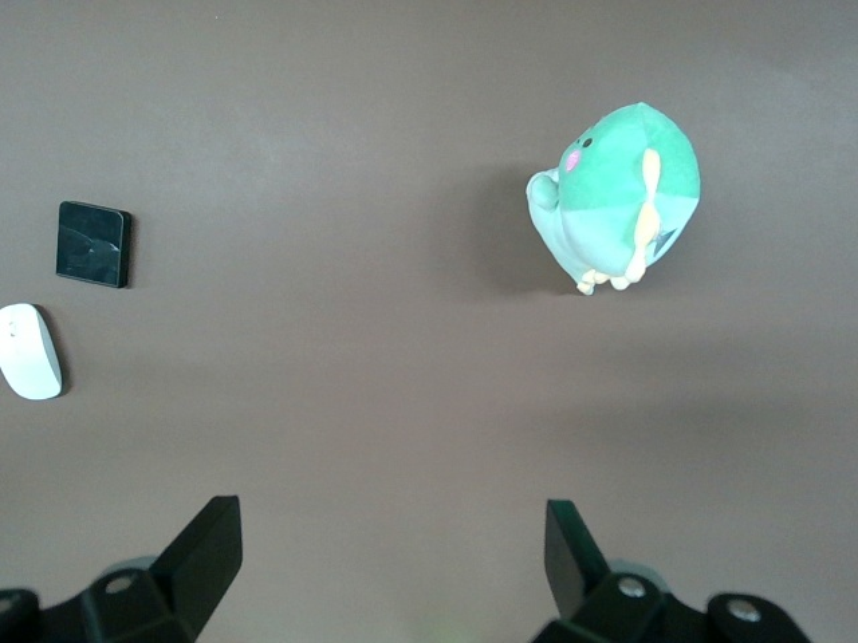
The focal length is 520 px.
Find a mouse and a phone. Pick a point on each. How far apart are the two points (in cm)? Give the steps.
Mouse: at (28, 351), depth ≈ 57.7 cm
Phone: at (93, 243), depth ≈ 56.1 cm
Offset across the image ≈ 14.6 cm
Depth offset = 57.7 - 56.1 = 1.6 cm
Distance = √(offset across the image² + depth offset²) = √(14.6² + 1.6²) = 14.7 cm
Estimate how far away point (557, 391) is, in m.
0.572
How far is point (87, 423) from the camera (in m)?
0.610
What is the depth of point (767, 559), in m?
0.587
